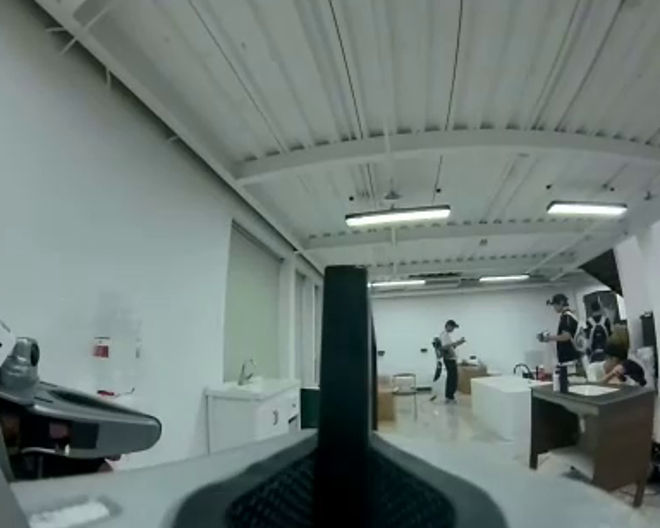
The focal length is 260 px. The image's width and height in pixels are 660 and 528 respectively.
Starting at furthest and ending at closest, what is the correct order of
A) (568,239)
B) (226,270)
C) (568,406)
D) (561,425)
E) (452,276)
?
(452,276) → (568,239) → (226,270) → (561,425) → (568,406)

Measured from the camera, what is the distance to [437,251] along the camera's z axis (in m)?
4.636

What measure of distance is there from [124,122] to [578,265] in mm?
7088

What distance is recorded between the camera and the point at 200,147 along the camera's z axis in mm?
1956

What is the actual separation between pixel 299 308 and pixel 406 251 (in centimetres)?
224.7

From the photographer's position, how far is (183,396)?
1648 mm

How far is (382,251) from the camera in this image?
15.546ft

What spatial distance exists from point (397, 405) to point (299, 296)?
2.850 m

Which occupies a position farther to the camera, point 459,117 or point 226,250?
point 226,250

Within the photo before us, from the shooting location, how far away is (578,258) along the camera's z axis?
409.8cm

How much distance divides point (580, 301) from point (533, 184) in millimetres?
4084

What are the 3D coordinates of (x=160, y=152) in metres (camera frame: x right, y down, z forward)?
(-1.261, -0.867, 1.740)

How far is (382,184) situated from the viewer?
290.7 cm

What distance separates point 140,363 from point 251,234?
2145mm

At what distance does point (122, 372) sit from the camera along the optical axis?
42.91 inches

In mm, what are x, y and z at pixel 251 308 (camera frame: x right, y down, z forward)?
(-957, 530, 3074)

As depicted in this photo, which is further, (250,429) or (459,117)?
(459,117)

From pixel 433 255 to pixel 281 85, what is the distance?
3973 millimetres

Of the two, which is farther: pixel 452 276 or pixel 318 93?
pixel 452 276

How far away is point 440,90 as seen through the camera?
172.4cm

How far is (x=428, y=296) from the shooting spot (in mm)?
5482

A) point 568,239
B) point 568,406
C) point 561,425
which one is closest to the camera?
point 568,406

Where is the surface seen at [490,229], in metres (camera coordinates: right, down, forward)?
(2.386, -0.570, 3.536)
